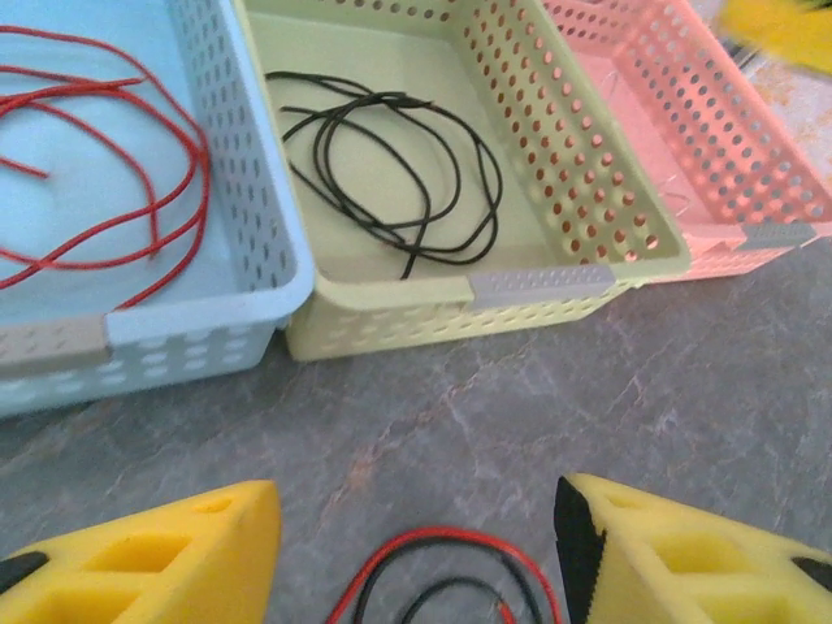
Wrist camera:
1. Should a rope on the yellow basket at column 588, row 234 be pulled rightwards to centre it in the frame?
No.
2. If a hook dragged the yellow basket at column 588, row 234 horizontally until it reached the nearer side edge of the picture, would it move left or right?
Right.
